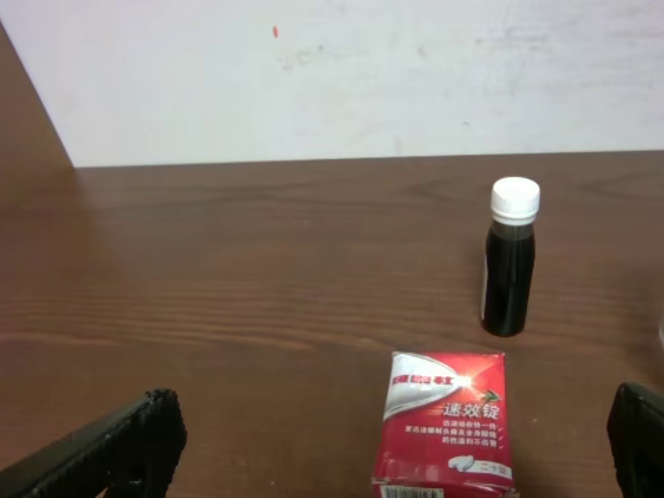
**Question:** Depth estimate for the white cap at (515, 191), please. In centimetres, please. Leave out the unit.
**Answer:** 28.0

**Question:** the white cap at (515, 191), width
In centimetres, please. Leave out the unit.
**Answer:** 2.9

